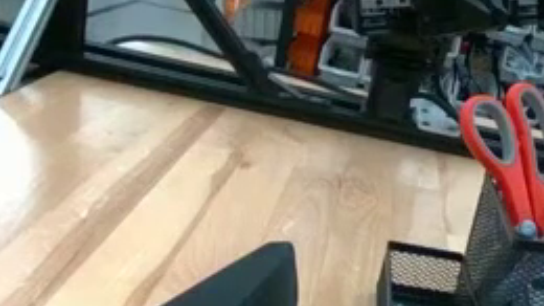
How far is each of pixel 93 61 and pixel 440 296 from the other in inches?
19.43

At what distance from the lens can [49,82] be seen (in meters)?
0.740

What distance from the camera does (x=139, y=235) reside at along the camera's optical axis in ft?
1.575

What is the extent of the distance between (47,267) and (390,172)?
33.2 cm

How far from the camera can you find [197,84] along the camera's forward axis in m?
0.767

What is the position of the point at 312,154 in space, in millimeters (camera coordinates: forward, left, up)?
(669, -43, -1)

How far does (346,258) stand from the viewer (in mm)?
487

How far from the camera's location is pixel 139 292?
422 mm

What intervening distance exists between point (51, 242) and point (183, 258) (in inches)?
3.15

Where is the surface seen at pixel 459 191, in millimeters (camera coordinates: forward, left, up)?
(633, -181, -38)

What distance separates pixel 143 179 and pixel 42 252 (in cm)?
12.7

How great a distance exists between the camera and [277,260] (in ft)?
0.323

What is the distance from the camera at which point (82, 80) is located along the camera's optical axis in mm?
763

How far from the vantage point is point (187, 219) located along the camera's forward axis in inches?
20.08

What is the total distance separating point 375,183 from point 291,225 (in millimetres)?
128

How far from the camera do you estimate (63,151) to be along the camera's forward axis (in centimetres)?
58.8

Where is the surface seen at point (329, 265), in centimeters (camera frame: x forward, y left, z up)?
(47.5, -4.2, -7.8)

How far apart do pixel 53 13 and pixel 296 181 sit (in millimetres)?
333
